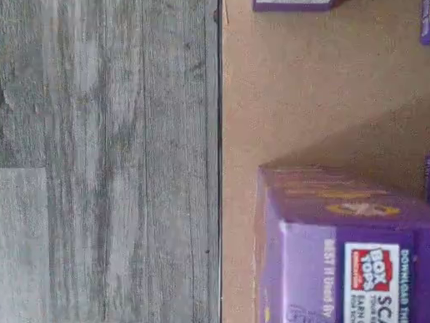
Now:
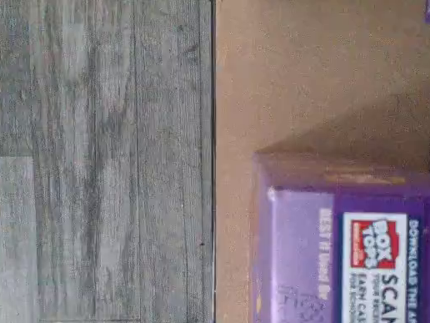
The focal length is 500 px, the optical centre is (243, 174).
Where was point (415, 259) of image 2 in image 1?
[406, 282]
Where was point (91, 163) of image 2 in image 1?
[101, 173]
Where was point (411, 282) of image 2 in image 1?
[403, 302]
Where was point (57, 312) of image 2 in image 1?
[69, 316]
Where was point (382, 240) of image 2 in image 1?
[378, 267]
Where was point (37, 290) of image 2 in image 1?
[49, 295]
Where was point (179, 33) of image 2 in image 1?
[186, 51]
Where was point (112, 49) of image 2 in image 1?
[122, 66]
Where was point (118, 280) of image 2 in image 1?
[127, 286]
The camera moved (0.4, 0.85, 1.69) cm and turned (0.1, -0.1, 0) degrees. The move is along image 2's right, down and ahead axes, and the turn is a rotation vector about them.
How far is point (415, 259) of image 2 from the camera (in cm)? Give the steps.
Same point in image 1: (406, 282)
Lens distortion: small
Corrected for the turn = (406, 282) rotated by (-0.1, 0.1, 0) degrees = (407, 283)
Disparity in y = 283 - 259 = 24 px
Pixels from centre = 283 - 174 = 109 px
Depth = (focal length · move down - pixels from centre · move ahead) / disparity = (500 · 0.85 - 109 · 1.69) / 24 = (425 - 184.21) / 24 = 240.79 / 24 = 10.0 cm
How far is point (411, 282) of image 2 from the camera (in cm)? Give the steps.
Same point in image 1: (403, 302)
Lens distortion: small
Corrected for the turn = (403, 302) rotated by (-0.1, 0.1, 0) degrees = (404, 303)
Disparity in y = 303 - 282 = 21 px
Pixels from centre = 303 - 174 = 129 px
Depth = (focal length · move down - pixels from centre · move ahead) / disparity = (500 · 0.85 - 129 · 1.69) / 21 = (425 - 218.01) / 21 = 206.99 / 21 = 9.9 cm
